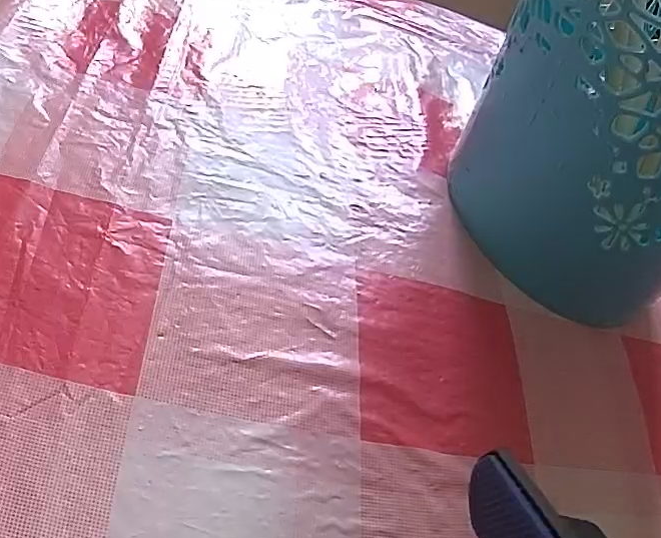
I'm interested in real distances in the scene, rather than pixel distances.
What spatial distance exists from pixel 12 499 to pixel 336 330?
3.66 inches

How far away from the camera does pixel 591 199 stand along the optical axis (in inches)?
6.89

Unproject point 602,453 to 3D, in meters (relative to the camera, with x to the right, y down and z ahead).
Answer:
(0.087, 0.056, 0.174)

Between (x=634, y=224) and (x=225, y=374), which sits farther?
(x=634, y=224)

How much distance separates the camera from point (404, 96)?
260mm

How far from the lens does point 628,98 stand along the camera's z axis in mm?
151

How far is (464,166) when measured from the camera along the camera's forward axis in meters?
0.218

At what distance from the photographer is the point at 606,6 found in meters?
0.145

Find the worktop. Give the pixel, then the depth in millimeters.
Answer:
[251,332], 155 millimeters

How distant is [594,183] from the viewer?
0.172 metres

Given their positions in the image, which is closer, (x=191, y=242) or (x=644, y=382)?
(x=191, y=242)

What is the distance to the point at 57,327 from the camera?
0.437 ft

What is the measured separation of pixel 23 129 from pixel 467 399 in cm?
15.2

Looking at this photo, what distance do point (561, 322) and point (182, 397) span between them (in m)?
0.135

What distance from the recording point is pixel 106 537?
0.108 m

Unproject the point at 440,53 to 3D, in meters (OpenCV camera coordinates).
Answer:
(0.060, -0.111, 0.305)

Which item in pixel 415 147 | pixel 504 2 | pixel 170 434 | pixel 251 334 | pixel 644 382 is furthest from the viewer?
pixel 504 2

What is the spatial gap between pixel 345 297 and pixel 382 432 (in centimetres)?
4.2
